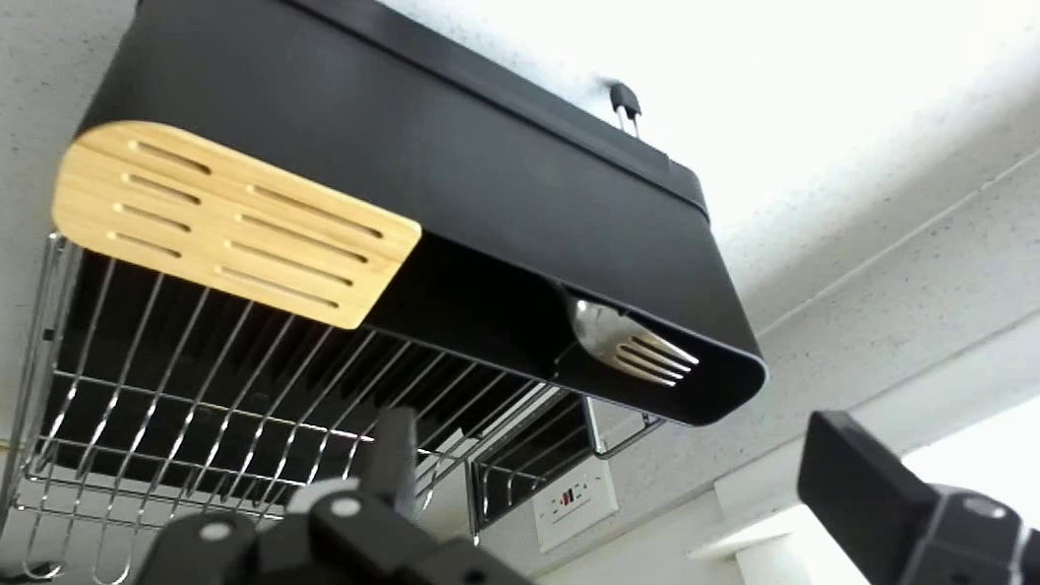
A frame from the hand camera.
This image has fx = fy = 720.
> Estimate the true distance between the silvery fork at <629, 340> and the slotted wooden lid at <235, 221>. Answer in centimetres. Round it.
17 cm
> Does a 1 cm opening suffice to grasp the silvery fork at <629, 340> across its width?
no
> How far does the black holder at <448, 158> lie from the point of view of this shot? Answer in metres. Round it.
0.28 m
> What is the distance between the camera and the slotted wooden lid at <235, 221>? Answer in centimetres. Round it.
24 cm
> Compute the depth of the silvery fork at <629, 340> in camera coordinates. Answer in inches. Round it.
12 in
